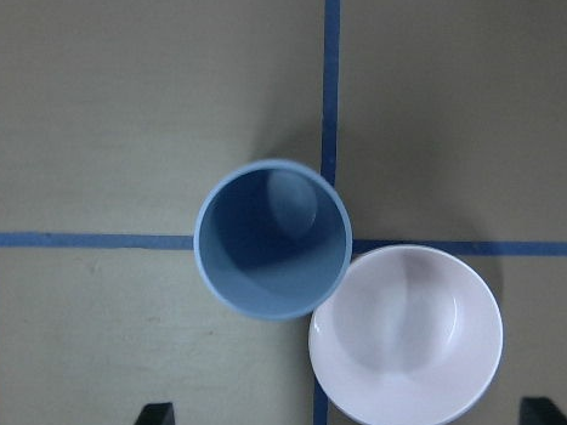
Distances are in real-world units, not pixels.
d(pixel (61, 329), pixel (75, 137)):
11.8 centimetres
d(pixel (71, 358), pixel (170, 339)):
6.3 centimetres
d(pixel (119, 271), pixel (425, 345)):
19.2 centimetres
pixel (170, 339) depth estimate:
35.0 centimetres
lens-to-pixel (75, 137) distance:
33.2 centimetres
pixel (71, 358) depth:
35.3 centimetres
